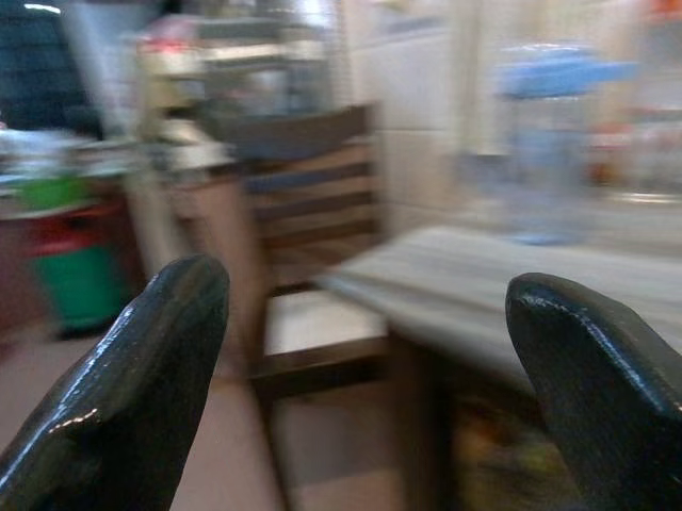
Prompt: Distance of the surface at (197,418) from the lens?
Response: About 8.2 centimeters.

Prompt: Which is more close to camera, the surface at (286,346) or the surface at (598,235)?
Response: Pretty sure it's the surface at (598,235).

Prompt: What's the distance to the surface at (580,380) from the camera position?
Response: Approximately 7.4 centimeters.

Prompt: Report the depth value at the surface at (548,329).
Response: Maybe 8.5 centimeters.

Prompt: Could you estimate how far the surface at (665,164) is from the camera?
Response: Close to 57.1 centimeters.

